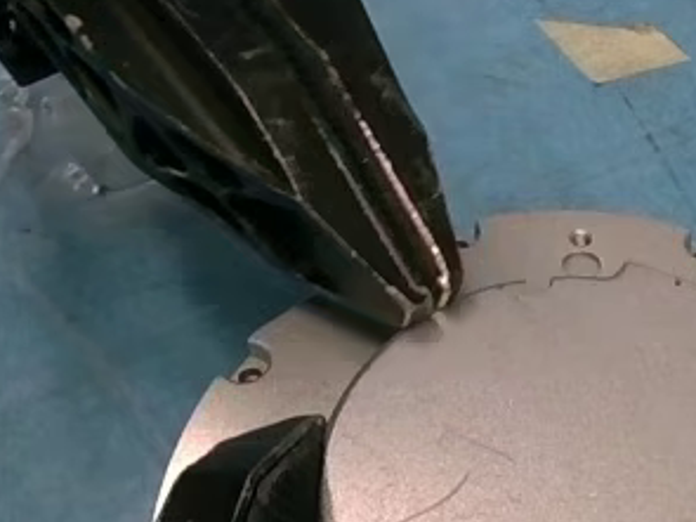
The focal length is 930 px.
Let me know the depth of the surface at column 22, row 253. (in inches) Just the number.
7.5
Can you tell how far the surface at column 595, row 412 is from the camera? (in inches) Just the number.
3.8
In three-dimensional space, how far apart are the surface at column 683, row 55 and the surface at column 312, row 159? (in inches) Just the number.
5.3
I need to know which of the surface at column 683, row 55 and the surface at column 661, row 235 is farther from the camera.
surface at column 683, row 55
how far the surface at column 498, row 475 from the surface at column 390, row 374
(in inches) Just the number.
0.7
